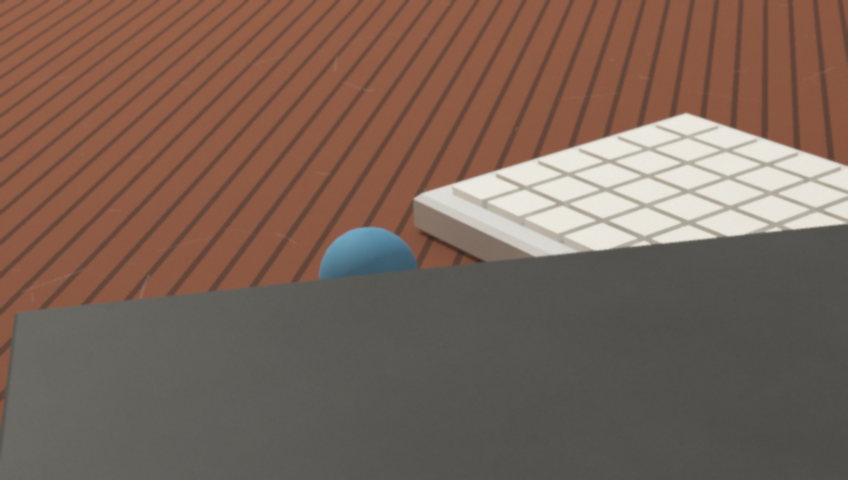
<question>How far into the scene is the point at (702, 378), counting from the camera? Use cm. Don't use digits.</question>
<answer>twenty-six centimetres</answer>
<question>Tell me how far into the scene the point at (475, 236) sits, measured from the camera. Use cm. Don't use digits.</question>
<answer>fifty-one centimetres</answer>
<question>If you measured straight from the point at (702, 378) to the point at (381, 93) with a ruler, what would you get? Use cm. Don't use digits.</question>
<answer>forty-four centimetres</answer>
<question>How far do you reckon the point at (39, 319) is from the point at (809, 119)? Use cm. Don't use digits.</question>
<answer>forty-two centimetres</answer>
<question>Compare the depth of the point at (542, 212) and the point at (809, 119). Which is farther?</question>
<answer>the point at (809, 119)</answer>
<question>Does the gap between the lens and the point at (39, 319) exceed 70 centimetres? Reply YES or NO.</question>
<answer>NO</answer>
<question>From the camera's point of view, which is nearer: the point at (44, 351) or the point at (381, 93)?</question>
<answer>the point at (44, 351)</answer>
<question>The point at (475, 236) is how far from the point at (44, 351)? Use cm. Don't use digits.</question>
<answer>twenty-five centimetres</answer>
